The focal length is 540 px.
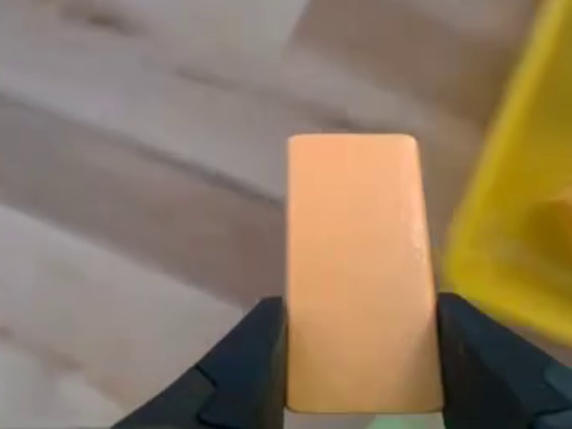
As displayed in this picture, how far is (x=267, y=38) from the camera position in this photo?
0.210 metres

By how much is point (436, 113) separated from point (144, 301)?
0.137 m

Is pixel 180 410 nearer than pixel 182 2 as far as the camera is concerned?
Yes

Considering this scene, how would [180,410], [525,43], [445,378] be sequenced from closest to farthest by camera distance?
[180,410] → [445,378] → [525,43]

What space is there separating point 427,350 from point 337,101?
0.137 metres

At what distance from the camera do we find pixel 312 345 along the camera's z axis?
0.308ft

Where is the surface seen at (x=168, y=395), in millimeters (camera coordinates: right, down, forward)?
(-15, 23, 67)

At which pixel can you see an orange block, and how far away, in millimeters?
(353, 245), 99 millimeters

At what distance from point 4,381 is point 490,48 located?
9.22 inches

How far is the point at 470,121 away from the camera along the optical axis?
0.206m

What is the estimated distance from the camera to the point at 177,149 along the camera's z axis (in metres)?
0.212

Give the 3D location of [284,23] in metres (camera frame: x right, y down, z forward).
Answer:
(0.000, -0.074, 0.209)

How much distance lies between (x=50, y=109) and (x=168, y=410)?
0.183 metres

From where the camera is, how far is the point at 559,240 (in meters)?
0.202

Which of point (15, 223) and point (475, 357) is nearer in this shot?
point (475, 357)

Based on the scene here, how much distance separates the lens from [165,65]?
0.696ft

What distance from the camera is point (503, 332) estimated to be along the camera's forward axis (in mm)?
83

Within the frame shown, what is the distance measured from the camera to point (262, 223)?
8.30 inches
